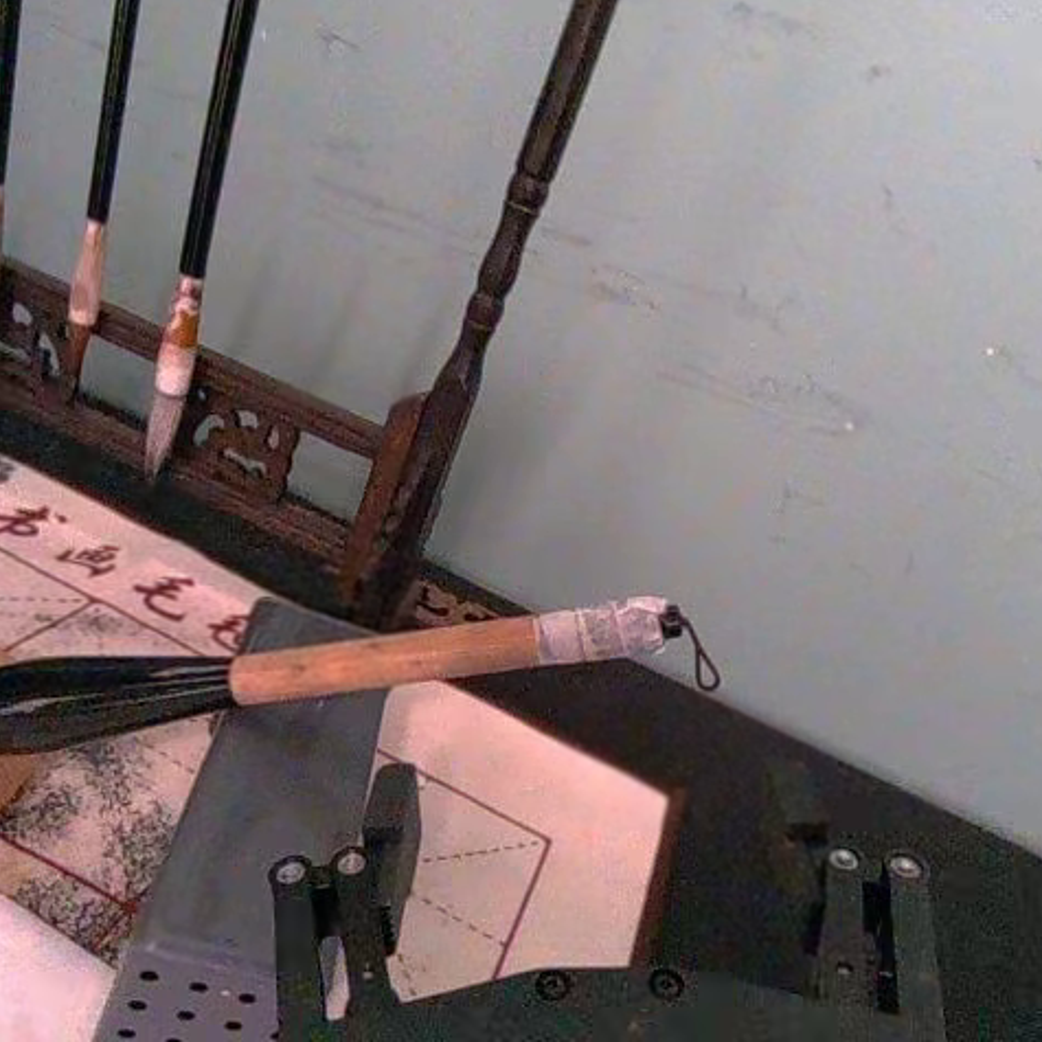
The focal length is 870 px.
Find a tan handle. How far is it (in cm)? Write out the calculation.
Pixel: (617, 630)
Opposite edges: (230, 687), (662, 622)
Span in pixels = √((662 - 230)² + (687 - 622)²) = 437 px
Real span ≈ 11.3 cm
Depth = focal length · real span / span in pixels = 870 · 11.3 / 437 = 22.5 cm
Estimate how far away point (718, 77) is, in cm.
34.8
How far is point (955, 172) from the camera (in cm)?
33.8
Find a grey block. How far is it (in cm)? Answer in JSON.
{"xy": [286, 768], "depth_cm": 22.5}
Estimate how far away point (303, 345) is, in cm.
44.5
